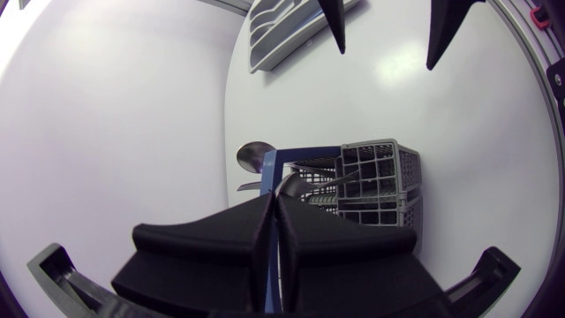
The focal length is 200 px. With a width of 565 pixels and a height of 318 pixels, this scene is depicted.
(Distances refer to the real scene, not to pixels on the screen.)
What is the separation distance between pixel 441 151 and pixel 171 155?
0.743 metres

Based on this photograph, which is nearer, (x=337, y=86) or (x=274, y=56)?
(x=337, y=86)

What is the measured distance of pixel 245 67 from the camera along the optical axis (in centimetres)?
69.3

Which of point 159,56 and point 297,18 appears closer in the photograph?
point 297,18

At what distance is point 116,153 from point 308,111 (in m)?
0.620

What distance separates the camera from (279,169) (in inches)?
6.06

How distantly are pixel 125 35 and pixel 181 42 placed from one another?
0.284 metres

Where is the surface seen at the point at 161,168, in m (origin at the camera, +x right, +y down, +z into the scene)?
(-0.391, 0.084, 0.611)

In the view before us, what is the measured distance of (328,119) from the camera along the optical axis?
373 millimetres

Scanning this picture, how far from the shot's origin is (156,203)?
1.861ft

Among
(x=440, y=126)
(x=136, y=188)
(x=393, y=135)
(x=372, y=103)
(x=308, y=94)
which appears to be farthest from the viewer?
(x=136, y=188)

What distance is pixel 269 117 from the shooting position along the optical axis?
1.760 feet

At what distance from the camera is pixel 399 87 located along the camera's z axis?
0.848 feet

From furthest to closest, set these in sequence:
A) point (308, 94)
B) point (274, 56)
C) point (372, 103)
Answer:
point (274, 56), point (308, 94), point (372, 103)

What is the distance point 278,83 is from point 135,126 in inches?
20.37

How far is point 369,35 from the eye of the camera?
30.1 cm

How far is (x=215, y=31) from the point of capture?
0.929 metres

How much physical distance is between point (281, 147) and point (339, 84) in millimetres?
207

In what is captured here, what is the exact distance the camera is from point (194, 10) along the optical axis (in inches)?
34.49

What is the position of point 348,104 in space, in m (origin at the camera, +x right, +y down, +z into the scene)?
(0.134, -0.071, 0.339)

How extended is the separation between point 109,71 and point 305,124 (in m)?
0.767

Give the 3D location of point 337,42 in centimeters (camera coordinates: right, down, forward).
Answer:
(4.9, -7.8, 13.5)

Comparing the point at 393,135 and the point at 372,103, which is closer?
the point at 393,135
